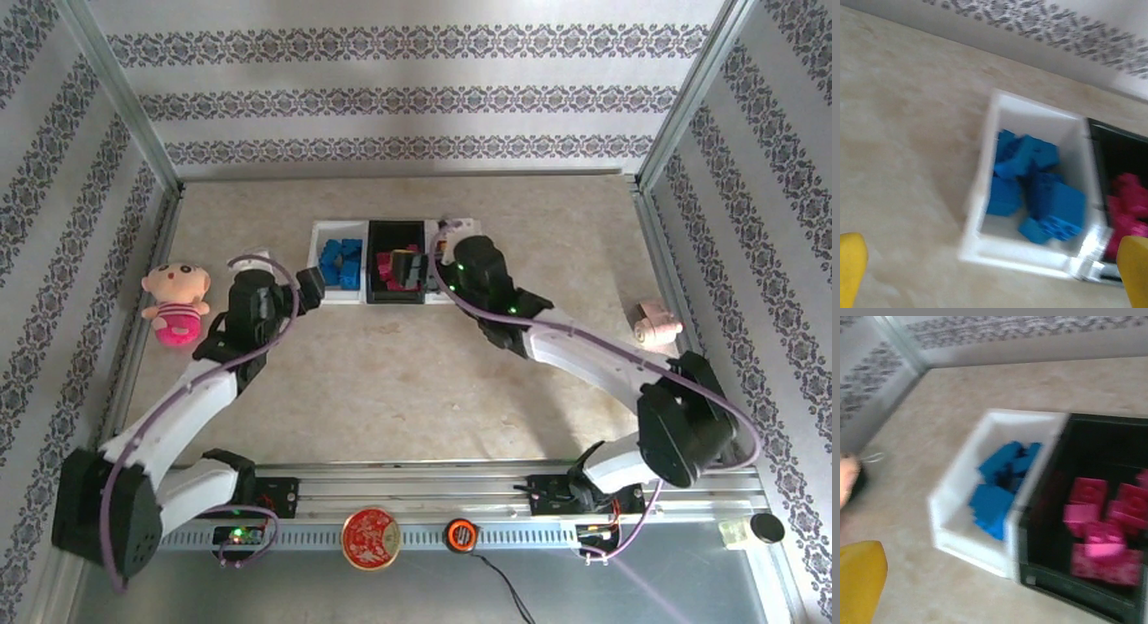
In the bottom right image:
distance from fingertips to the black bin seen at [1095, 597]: 18.9 centimetres
